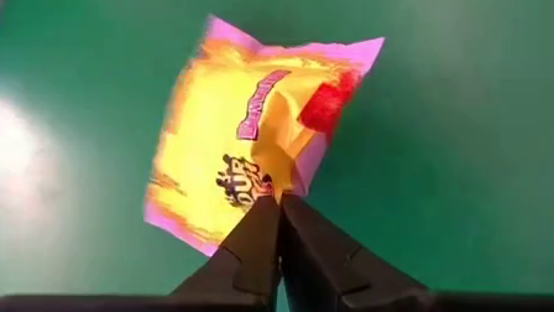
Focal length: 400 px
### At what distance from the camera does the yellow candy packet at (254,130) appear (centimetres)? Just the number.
11.0

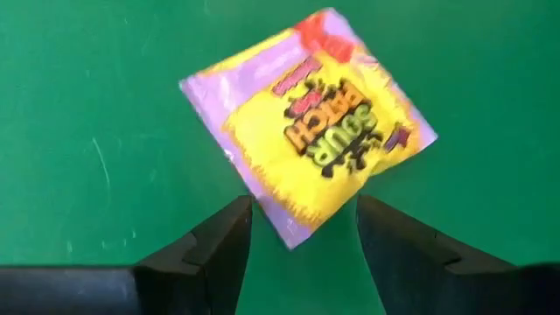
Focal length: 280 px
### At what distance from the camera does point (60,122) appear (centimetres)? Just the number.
11.2

